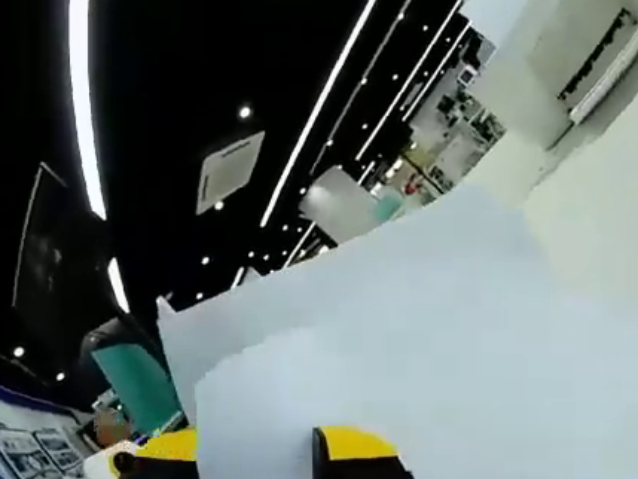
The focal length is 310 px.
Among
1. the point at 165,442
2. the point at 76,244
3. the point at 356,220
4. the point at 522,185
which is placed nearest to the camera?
the point at 165,442

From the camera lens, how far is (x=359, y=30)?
132.62 inches

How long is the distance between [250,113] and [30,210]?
2.929 m

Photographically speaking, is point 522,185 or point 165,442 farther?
point 522,185

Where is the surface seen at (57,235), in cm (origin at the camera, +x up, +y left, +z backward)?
(3.8, 66.2, -60.0)

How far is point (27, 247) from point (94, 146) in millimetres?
1396

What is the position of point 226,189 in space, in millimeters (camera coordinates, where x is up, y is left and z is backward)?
(634, 1111, -3717)

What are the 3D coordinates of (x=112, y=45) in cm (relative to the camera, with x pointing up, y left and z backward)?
(150.2, 136.6, -158.1)

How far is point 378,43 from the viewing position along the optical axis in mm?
4645

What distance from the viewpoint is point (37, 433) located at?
5.920 ft

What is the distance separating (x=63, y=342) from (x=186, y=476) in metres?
0.981

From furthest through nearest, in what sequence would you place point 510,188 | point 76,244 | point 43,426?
point 43,426 > point 76,244 > point 510,188

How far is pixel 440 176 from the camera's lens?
17.063 feet

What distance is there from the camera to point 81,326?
2.167ft

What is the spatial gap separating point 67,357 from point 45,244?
38.0cm

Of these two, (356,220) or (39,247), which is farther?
(356,220)

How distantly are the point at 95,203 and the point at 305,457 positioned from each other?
2.604 m

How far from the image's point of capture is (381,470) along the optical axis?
0.085 metres

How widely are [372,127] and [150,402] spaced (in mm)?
6803

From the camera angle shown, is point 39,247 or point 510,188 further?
point 39,247

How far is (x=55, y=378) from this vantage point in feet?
10.262

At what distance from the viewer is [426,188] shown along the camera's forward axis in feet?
13.067

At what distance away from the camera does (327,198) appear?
19.014ft
